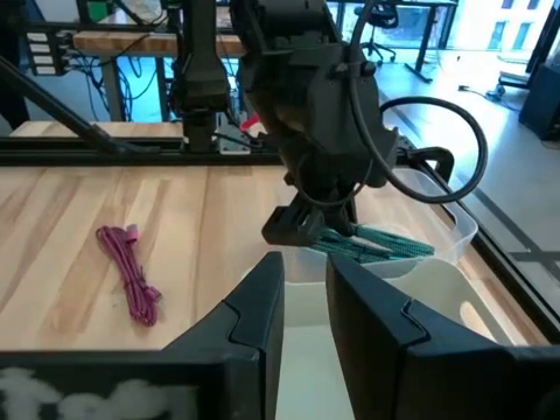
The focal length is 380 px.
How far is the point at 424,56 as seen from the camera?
4375 mm

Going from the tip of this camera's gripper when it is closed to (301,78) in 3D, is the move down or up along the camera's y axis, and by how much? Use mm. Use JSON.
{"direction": "up", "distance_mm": 112}

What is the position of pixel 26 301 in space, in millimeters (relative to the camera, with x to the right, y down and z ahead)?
(-254, 92, 378)

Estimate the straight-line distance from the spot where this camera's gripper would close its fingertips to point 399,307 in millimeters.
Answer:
39

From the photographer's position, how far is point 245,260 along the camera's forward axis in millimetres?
447

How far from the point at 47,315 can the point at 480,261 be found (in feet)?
1.576

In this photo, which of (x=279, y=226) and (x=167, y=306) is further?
(x=167, y=306)

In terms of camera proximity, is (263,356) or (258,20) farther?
(258,20)

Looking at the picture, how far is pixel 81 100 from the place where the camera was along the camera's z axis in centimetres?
169.8

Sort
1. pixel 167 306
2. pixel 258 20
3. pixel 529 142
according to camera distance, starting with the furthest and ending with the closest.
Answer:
pixel 529 142 > pixel 167 306 > pixel 258 20

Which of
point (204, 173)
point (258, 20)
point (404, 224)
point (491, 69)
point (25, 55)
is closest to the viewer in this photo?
point (258, 20)

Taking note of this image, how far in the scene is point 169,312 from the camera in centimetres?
37.9

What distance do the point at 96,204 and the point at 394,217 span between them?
413 millimetres

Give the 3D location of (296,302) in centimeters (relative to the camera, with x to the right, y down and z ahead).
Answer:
(1.5, 8.4, 34.7)

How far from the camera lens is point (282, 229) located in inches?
13.27

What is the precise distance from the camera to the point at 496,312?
1.312 ft

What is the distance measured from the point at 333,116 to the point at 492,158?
2.800 m

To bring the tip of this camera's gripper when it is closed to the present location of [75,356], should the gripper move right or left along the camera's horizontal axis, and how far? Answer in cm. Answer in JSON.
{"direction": "left", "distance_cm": 2.9}

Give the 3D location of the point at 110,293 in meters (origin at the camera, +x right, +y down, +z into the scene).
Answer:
(-0.176, 0.086, 0.393)

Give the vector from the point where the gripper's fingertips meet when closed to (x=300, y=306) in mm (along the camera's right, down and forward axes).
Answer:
(9, 70, 241)

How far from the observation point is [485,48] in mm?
4453

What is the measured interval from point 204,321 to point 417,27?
5090 mm

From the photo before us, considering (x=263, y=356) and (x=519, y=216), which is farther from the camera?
(x=519, y=216)

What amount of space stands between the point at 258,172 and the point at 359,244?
0.863ft

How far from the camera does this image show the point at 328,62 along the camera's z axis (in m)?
0.256

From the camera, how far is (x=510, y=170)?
2.513 meters

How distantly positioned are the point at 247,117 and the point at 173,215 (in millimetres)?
256
